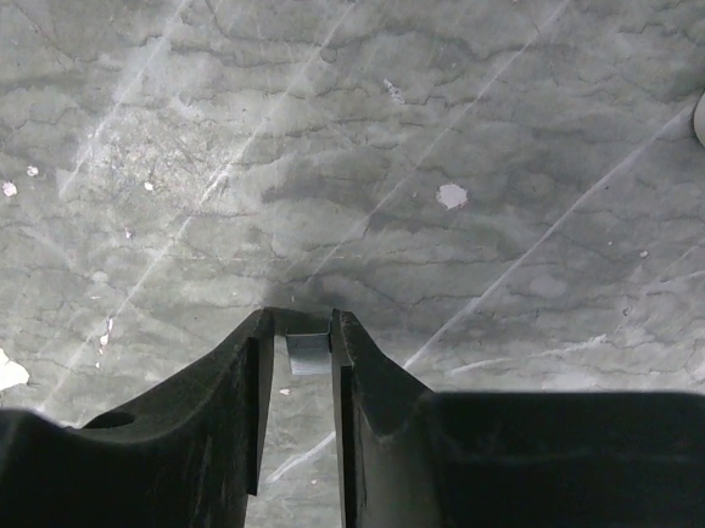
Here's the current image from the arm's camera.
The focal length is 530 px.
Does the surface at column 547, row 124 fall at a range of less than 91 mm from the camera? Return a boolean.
False
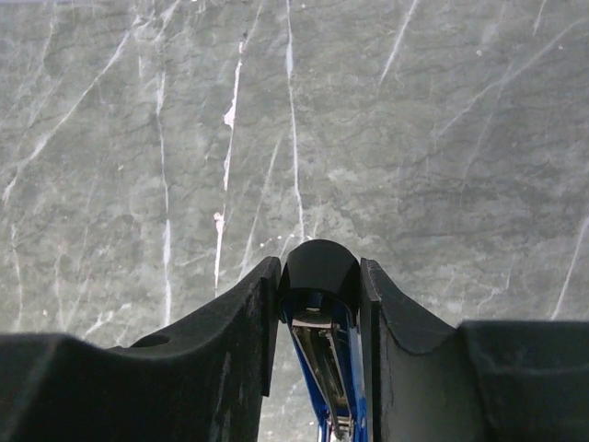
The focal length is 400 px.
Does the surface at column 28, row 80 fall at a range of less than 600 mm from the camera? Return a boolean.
True
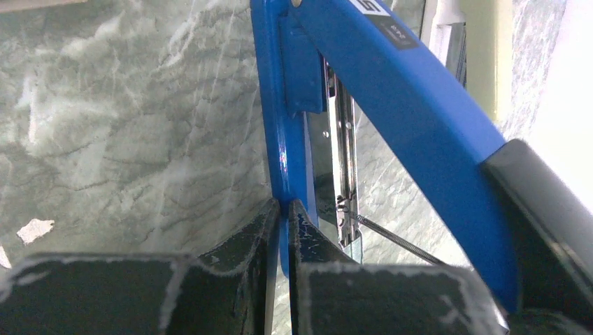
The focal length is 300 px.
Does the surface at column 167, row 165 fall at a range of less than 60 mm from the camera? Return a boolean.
False
